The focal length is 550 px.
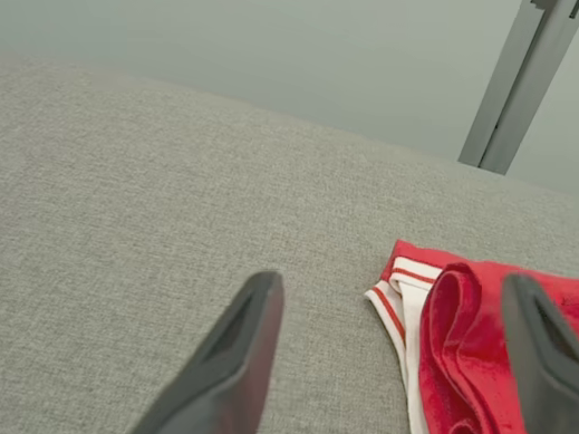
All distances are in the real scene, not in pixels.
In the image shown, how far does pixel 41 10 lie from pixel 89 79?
14.01 inches

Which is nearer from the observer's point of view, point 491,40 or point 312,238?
point 312,238

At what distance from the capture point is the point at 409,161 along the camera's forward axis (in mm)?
419

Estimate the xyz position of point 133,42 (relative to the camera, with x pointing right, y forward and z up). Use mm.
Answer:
(-188, 723, 214)

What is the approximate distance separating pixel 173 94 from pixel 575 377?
40.4 cm

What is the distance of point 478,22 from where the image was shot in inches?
25.70

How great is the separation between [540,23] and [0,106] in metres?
0.592

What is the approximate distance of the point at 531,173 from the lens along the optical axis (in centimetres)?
74.3

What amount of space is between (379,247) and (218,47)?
492mm

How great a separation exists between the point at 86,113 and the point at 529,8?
0.529m

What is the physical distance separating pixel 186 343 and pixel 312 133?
0.242 metres

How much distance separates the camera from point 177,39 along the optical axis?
714mm

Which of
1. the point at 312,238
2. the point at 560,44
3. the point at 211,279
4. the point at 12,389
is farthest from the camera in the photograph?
the point at 560,44

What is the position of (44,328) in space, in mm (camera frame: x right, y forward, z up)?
(-92, 218, -43)

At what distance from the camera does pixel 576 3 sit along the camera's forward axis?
24.70 inches

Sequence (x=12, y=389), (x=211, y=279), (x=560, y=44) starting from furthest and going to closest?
(x=560, y=44) → (x=211, y=279) → (x=12, y=389)

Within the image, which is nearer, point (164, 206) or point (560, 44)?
point (164, 206)

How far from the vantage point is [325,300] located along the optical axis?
25.4 centimetres

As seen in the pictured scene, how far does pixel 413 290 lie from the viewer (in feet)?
0.797

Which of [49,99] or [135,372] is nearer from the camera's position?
[135,372]

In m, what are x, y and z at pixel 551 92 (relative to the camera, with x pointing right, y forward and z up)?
(0.344, 0.683, 0.166)

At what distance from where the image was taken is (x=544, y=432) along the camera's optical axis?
0.075 m

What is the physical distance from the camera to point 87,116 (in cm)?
36.9
